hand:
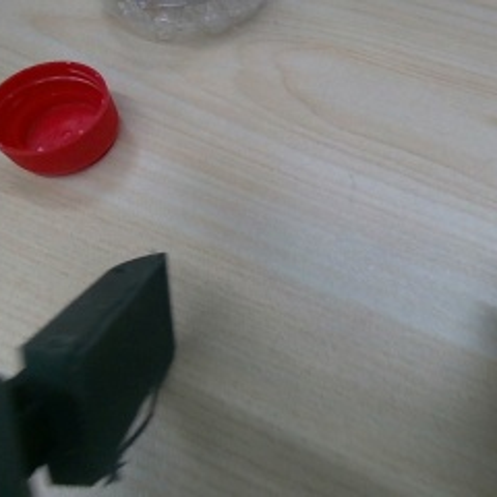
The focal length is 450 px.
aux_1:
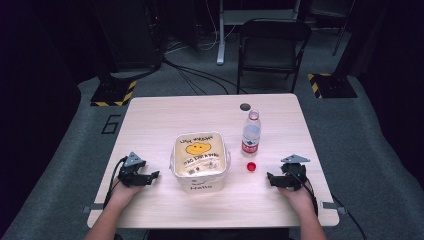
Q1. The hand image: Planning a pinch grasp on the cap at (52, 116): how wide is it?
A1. 0.033 m

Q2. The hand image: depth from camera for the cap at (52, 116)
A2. 0.129 m

